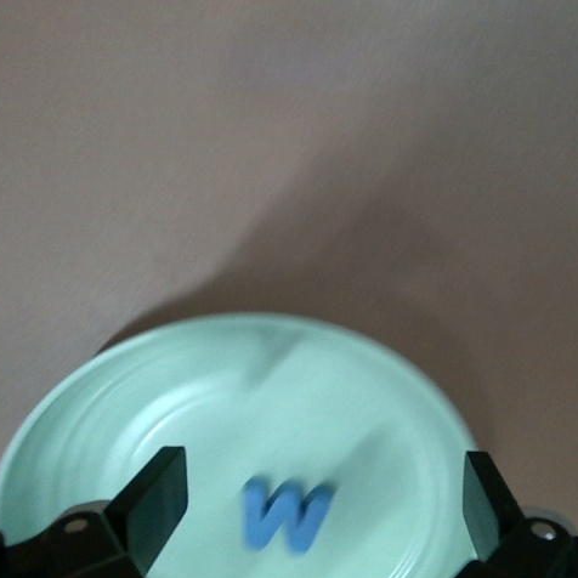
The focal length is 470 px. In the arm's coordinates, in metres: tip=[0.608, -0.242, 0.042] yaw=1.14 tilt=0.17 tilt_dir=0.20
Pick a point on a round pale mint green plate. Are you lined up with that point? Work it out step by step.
Round pale mint green plate: at (281, 400)
Where the gripper would land: (322, 416)
Offset right in the picture: about -0.018 m
Offset up in the picture: about 0.010 m
Picture right, in the arm's axes = (cos(yaw), sin(yaw)) = (cos(1.14), sin(1.14)) = (0.418, 0.909)
Picture up, in the arm's axes = (-sin(yaw), cos(yaw)) = (-0.909, 0.418)
Move = offset right * picture right + offset up * picture up = -0.018 * (0.418, 0.909) + 0.010 * (-0.909, 0.418) = (-0.017, -0.012) m
New position = tip + move = (0.608, -0.242) + (-0.017, -0.012) = (0.591, -0.254) m
Distance to move = sqrt((-0.017)^2 + (-0.012)^2) = 0.021 m
Lined up (within 0.02 m)? 0.021 >= 0.02, so no
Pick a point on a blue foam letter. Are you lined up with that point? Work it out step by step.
Blue foam letter: at (301, 516)
Where the gripper would land: (322, 416)
Offset right in the picture: about -0.012 m
Offset up in the picture: about -0.046 m
Picture right, in the arm's axes = (cos(yaw), sin(yaw)) = (cos(1.14), sin(1.14)) = (0.418, 0.909)
Picture up, in the arm's axes = (-sin(yaw), cos(yaw)) = (-0.909, 0.418)
Move = offset right * picture right + offset up * picture up = -0.012 * (0.418, 0.909) + (-0.046) * (-0.909, 0.418) = (0.037, -0.030) m
New position = tip + move = (0.608, -0.242) + (0.037, -0.030) = (0.645, -0.272) m
Distance to move = sqrt(0.037^2 + (-0.030)^2) = 0.048 m
Lined up (within 0.02 m)? 0.048 >= 0.02, so no
